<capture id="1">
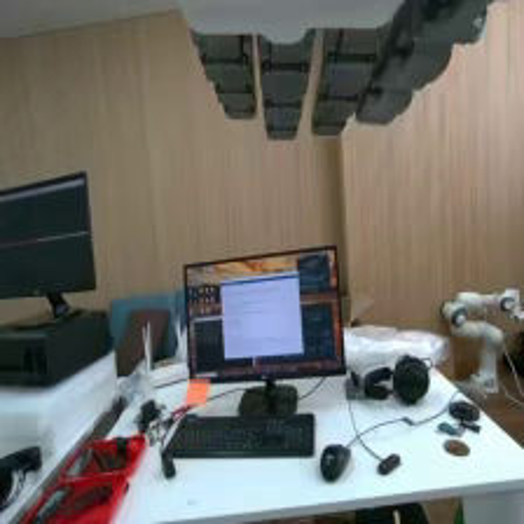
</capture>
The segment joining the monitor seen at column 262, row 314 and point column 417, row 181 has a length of 192 cm.
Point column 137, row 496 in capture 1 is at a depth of 79 cm.
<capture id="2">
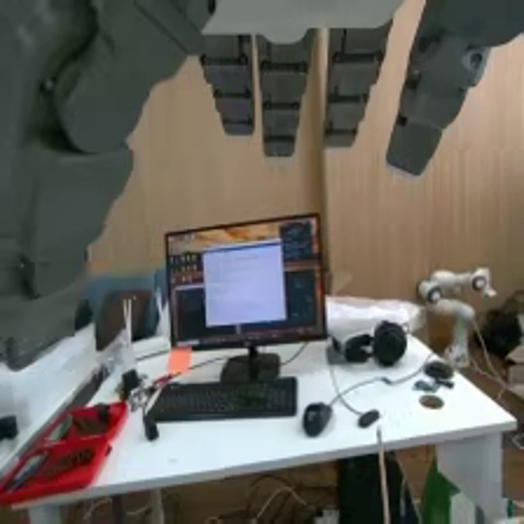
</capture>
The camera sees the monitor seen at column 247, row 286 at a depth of 106 cm.
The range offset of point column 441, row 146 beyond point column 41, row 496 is 185 cm.
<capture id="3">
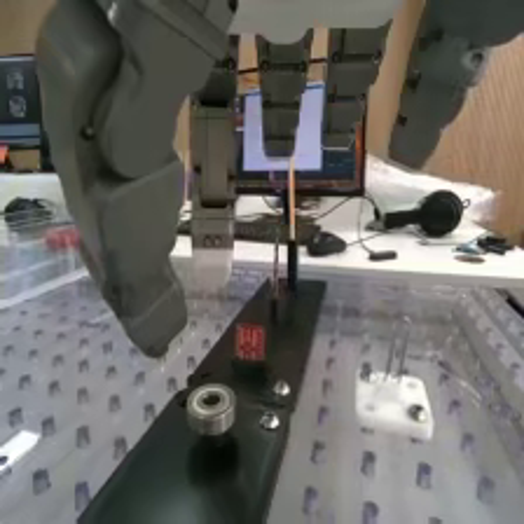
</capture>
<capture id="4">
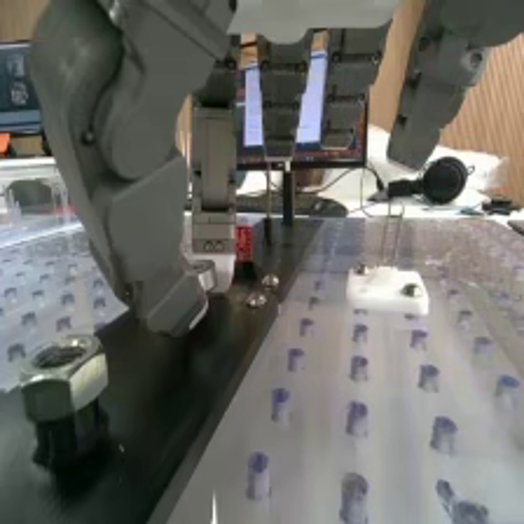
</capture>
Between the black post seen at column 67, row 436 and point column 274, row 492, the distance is 5 cm.
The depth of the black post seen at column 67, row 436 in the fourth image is 8 cm.
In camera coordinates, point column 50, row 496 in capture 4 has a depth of 7 cm.
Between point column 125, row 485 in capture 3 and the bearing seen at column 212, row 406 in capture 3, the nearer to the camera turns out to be point column 125, row 485 in capture 3.
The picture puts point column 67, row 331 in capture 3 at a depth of 27 cm.
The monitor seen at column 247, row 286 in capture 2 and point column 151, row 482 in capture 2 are 51 cm apart.
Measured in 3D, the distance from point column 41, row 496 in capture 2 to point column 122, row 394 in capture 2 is 35 cm.
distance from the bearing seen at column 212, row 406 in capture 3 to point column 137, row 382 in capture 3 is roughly 8 cm
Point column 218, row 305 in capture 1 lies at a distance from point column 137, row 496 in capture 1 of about 47 cm.
